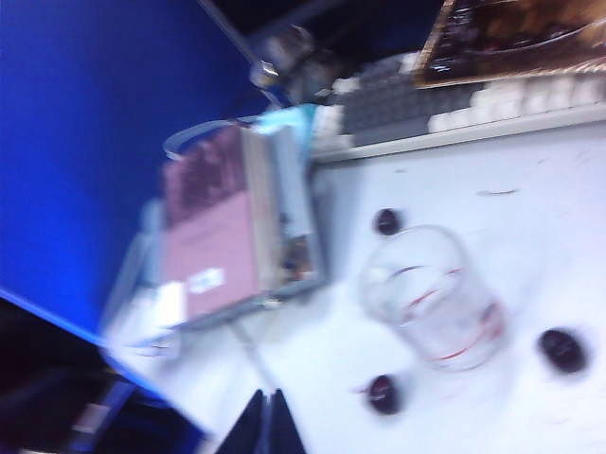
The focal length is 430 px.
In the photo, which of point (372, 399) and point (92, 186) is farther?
point (92, 186)

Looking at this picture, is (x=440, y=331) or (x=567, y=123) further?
(x=567, y=123)

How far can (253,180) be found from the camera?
0.480 meters

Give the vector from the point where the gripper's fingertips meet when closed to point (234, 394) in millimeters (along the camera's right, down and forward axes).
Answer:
(-70, 143, 365)

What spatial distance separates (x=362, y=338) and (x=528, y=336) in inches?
5.63

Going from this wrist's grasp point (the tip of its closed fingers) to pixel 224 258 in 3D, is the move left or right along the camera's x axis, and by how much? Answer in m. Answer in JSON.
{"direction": "left", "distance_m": 0.081}

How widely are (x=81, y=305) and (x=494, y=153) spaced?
602mm

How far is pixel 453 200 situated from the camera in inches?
17.10

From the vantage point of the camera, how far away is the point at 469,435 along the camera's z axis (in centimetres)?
29.6

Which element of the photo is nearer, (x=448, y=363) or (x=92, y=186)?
(x=448, y=363)

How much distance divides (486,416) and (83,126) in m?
0.638

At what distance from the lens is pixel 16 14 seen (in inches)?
22.80

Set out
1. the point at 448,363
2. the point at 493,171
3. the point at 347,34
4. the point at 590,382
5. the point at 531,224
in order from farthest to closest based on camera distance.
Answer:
the point at 347,34, the point at 493,171, the point at 531,224, the point at 448,363, the point at 590,382

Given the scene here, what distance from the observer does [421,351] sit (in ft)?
1.097

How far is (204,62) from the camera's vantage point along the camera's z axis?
77.4 centimetres

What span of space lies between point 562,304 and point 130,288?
61.4cm

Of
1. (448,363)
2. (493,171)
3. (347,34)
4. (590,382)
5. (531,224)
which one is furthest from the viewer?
(347,34)

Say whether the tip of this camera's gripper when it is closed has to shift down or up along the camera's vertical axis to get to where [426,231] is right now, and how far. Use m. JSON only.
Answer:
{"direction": "up", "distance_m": 0.032}

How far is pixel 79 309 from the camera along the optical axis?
0.649 meters

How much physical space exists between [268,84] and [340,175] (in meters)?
0.245

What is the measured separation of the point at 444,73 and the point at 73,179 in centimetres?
53.0

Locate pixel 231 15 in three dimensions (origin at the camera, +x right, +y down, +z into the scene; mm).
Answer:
(-99, -270, 556)

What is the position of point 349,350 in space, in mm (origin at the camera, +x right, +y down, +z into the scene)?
(39, 116, 401)

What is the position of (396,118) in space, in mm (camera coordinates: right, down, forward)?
(105, -128, 517)

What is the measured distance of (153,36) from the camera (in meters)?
0.708

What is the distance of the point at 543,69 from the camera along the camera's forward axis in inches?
14.92

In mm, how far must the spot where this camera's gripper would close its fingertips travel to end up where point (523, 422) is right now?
255
